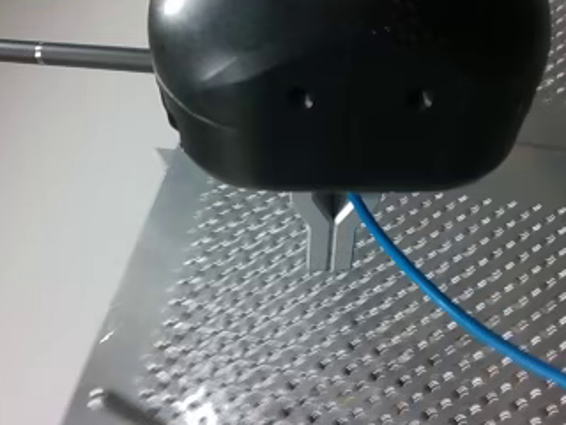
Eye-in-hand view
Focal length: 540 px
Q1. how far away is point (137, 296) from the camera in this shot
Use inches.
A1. 18.4 in

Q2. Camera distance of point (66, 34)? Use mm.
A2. 709 mm

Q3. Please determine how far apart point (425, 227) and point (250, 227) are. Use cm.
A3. 15.5 cm

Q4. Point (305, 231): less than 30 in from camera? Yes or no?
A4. yes

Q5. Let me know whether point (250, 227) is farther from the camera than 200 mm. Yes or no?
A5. yes

